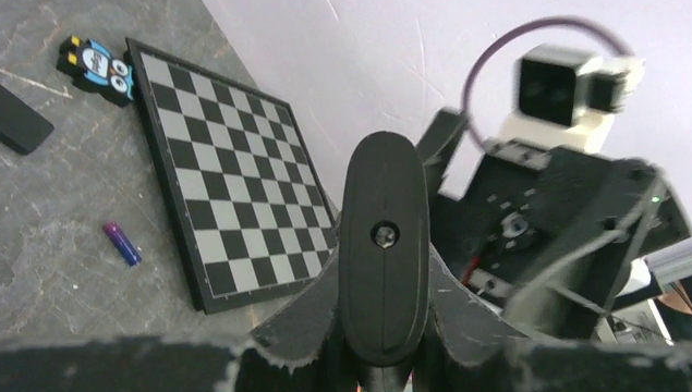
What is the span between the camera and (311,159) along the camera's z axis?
0.849 meters

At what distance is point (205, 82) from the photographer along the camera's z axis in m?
0.624

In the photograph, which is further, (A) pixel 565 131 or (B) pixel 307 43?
(B) pixel 307 43

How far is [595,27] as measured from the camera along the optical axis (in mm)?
658

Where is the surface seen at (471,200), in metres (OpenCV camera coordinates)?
(0.080, 0.003, 0.292)

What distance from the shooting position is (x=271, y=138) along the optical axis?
705mm

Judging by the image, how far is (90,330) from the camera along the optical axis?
0.386 meters

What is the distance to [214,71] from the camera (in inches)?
27.43

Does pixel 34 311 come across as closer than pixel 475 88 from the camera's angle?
Yes

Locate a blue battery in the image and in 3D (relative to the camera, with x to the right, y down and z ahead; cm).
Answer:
(122,244), at (-19.6, 4.3, 43.6)

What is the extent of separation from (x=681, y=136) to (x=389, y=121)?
1.520 ft

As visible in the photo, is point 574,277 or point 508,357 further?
point 574,277

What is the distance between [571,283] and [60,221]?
38.8 cm

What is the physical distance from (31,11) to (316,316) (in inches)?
20.58

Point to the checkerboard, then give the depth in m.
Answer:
(239, 186), 0.590 m

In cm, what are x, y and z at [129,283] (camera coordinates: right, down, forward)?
(-18.9, 7.7, 43.3)

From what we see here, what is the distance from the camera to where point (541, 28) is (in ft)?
2.228

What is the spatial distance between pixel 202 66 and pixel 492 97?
0.434m

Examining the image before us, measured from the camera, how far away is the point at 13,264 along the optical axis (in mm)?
362
